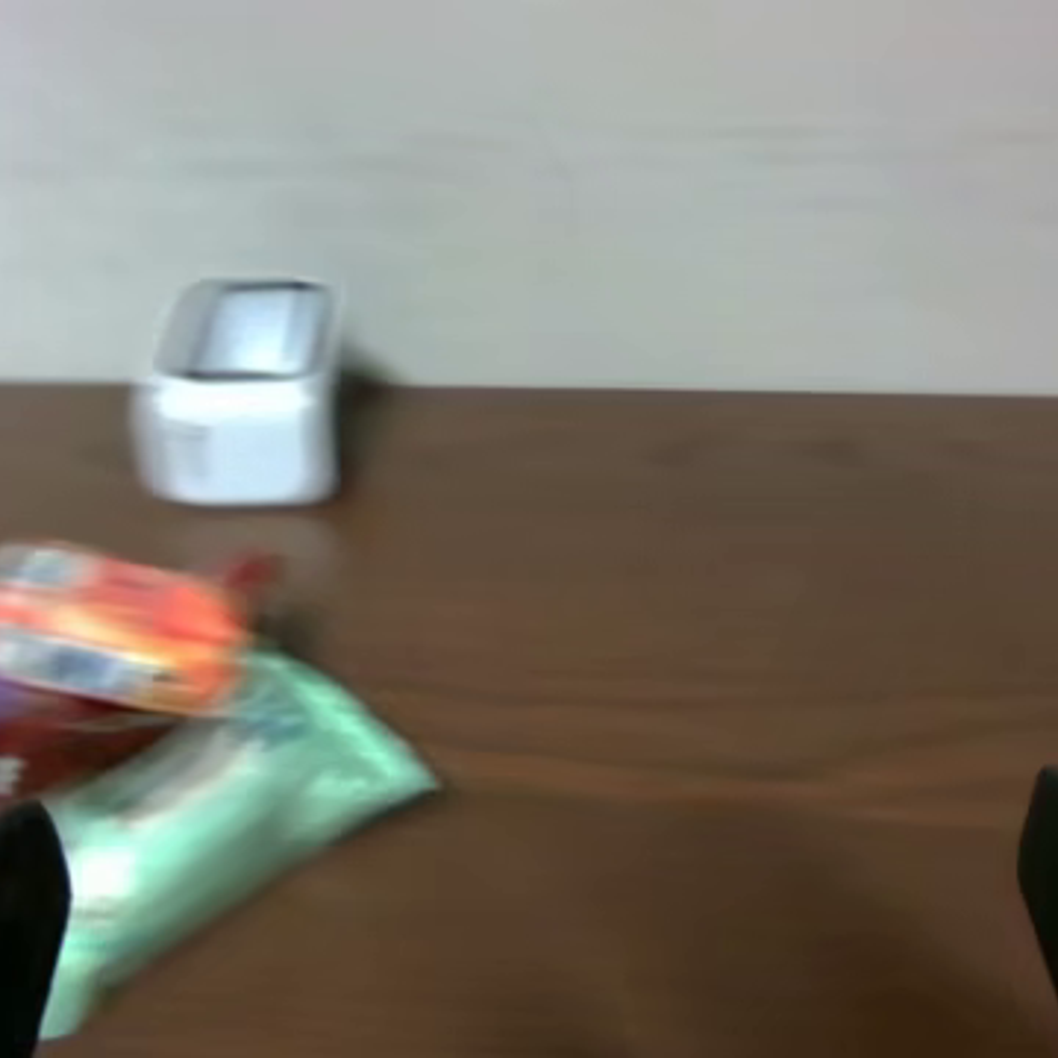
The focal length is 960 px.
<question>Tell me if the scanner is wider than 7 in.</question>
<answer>no</answer>
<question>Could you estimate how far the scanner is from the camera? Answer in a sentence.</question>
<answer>The scanner is at a depth of 18.3 in.</answer>
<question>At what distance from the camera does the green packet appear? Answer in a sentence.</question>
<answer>Looking through the camera, the green packet is about 10.7 in away.</answer>
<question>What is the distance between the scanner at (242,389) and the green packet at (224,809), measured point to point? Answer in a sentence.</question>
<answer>The vector from the scanner to the green packet has a length of 9.7 in.</answer>
